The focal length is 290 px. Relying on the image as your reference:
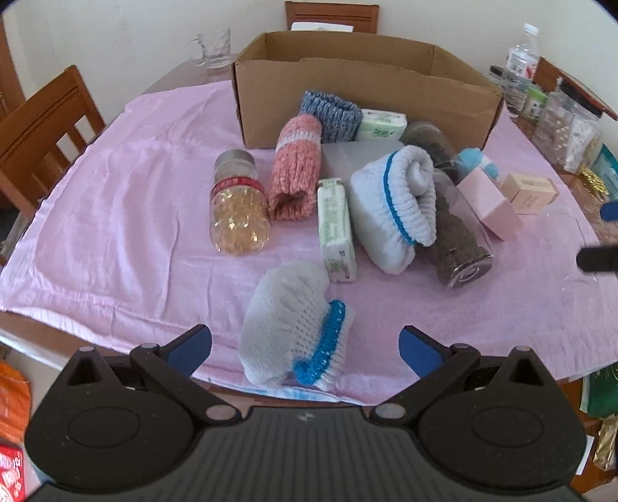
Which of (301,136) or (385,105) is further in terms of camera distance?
(385,105)

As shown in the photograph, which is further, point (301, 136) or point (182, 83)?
point (182, 83)

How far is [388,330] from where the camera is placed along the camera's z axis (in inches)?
7.22

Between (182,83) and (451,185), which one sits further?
(182,83)

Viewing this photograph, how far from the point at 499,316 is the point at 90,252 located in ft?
1.198

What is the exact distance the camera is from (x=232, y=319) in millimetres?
190

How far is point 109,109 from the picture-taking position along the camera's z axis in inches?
47.38

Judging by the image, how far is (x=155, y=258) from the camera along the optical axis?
219 millimetres

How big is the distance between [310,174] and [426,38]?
1.302 m

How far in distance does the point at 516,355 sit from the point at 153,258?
0.249 meters

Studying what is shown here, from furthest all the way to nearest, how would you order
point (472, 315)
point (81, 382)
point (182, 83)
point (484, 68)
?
point (484, 68), point (182, 83), point (472, 315), point (81, 382)

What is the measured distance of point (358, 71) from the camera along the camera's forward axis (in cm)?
22.5

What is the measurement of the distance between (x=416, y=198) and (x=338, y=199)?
2.11 inches

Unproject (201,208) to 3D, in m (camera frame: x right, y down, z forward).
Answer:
(-0.098, -0.048, 0.255)

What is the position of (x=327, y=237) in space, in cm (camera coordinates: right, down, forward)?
(1.3, -1.4, 17.6)

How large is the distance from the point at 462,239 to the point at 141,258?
254 millimetres

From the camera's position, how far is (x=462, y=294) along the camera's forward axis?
0.650ft

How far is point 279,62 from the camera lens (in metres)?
0.222

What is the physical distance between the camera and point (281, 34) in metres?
0.353

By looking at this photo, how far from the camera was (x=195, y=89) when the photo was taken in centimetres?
45.3

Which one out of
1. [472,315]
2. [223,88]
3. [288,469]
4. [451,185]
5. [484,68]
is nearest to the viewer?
[288,469]

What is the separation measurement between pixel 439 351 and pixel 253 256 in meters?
0.158

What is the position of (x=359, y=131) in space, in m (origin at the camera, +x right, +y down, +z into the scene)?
(0.051, -0.122, 0.251)
